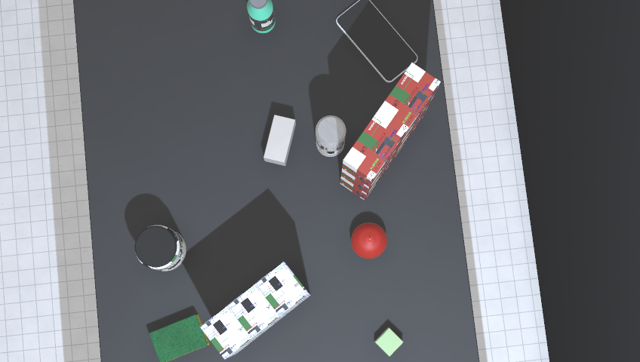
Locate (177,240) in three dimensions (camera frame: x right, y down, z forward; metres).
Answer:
(-0.248, 0.103, 1.689)

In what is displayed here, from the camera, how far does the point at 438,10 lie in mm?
2526

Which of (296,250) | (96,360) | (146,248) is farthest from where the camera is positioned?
(96,360)

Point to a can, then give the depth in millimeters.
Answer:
(330, 136), 1670 millimeters

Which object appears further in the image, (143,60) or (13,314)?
(13,314)

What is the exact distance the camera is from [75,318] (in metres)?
2.424

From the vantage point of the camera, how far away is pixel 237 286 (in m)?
1.770

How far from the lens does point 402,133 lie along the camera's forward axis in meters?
1.514

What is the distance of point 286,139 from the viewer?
1.760 metres

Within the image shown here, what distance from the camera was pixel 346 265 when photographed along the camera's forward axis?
1774mm

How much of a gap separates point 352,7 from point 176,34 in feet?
1.105

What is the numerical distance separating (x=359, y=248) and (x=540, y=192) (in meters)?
0.742

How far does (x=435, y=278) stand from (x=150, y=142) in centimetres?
58.5

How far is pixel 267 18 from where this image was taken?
5.754ft

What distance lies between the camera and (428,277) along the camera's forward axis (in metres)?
1.771

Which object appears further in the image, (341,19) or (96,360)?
(96,360)

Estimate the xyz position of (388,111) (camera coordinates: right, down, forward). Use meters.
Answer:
(0.107, -0.108, 1.518)

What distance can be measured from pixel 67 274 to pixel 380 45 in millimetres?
1087
